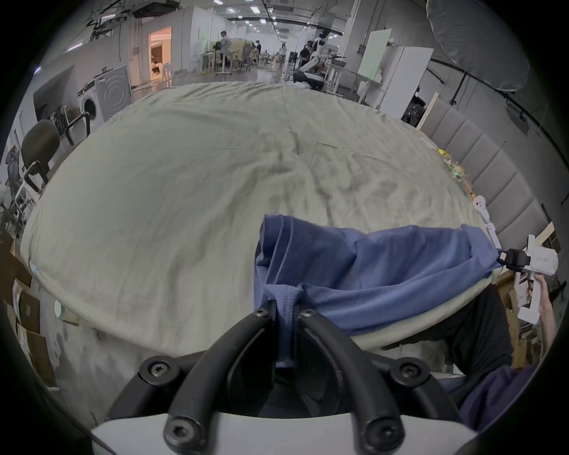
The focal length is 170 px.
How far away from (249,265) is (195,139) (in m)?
0.28

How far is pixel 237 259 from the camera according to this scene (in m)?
0.18

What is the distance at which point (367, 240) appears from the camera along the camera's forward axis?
17.7cm

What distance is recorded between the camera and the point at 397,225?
0.24 meters

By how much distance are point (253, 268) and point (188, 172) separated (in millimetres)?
190

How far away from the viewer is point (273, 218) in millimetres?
158

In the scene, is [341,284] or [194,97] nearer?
[341,284]

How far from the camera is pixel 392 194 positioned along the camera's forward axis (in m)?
0.29

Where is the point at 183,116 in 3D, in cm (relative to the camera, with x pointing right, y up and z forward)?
(-27.9, 31.0, 34.5)

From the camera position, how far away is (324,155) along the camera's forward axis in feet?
1.01

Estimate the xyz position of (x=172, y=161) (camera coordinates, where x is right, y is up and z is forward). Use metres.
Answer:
(-0.201, 0.119, 0.244)

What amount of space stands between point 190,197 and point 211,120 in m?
0.26

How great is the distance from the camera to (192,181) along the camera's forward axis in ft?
0.75

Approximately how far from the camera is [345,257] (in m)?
0.17

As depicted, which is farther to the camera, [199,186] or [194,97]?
[194,97]

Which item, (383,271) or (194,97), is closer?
(383,271)

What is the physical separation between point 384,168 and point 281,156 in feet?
0.83

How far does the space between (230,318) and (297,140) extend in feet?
1.09

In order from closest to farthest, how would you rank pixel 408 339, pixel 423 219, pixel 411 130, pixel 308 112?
1. pixel 408 339
2. pixel 423 219
3. pixel 308 112
4. pixel 411 130

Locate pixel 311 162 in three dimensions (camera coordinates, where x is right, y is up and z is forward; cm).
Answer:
(4.7, 11.8, 28.4)

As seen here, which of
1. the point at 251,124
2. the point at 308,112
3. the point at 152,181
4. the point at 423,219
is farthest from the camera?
the point at 308,112

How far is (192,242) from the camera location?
0.18 meters

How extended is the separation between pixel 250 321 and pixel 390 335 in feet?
0.55
